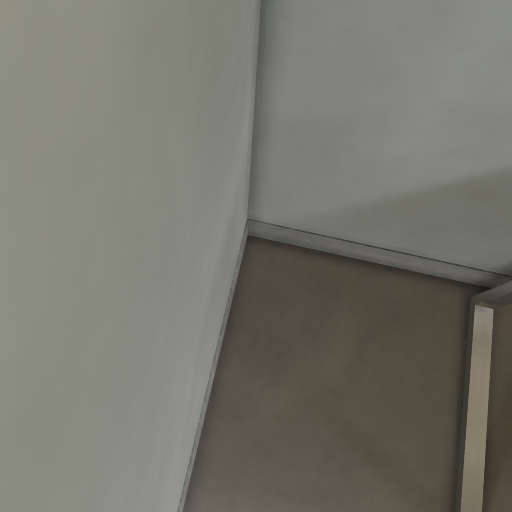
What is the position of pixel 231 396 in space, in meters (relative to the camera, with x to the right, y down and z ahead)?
(-0.062, 0.354, 1.113)

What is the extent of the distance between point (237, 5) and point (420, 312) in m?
1.02

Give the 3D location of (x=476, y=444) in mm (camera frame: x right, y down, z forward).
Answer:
(537, 459, 1078)

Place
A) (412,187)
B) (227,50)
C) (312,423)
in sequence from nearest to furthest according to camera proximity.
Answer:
1. (227,50)
2. (412,187)
3. (312,423)

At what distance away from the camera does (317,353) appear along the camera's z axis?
1.15m

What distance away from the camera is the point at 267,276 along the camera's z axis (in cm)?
120.7

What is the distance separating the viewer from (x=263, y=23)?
20.73 inches

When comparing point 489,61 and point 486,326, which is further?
point 486,326

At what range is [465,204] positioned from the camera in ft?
2.72

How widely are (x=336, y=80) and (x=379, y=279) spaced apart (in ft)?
2.40

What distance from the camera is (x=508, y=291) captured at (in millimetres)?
1036

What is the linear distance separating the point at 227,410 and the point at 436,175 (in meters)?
0.73

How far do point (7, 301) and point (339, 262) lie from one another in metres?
1.15

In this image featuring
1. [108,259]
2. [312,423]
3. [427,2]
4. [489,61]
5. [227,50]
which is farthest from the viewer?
[312,423]

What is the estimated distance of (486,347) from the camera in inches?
45.17

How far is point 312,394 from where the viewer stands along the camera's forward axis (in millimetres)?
1123

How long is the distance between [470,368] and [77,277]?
117.9 centimetres

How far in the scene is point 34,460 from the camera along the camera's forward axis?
0.529 ft

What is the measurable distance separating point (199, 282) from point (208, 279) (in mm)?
81

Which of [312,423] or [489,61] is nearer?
[489,61]

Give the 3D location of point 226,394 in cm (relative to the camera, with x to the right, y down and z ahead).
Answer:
(-7.4, 34.9, 111.4)

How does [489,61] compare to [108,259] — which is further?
[489,61]

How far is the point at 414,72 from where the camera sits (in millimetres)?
549
